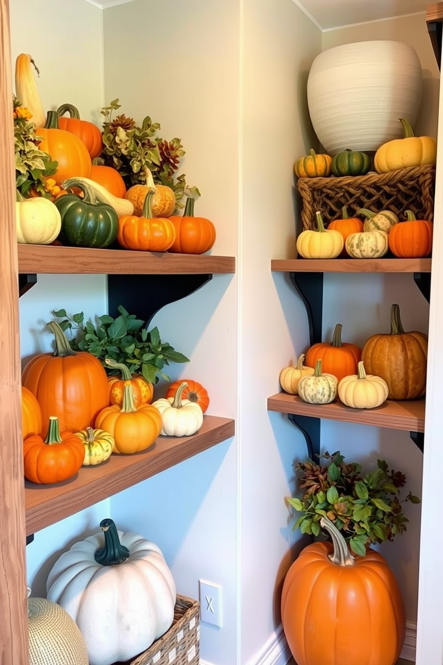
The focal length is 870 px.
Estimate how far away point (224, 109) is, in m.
1.979
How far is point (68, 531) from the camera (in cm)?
210.9
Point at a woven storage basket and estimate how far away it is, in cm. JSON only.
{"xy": [369, 194], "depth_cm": 212.6}
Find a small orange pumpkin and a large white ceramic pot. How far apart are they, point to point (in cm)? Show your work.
Small orange pumpkin: pixel (130, 424), depth ≈ 179.0 cm
Large white ceramic pot: pixel (363, 94), depth ≈ 209.9 cm
Offset across the image ≈ 93.1 cm
Depth offset = 209.9 − 179.0 = 30.9 cm
Total distance = √(offset across the image² + depth offset²) = √(93.1² + 30.9²) = 98.1 cm
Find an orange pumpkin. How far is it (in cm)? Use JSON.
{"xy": [67, 384], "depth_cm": 181.7}
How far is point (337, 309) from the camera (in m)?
2.391
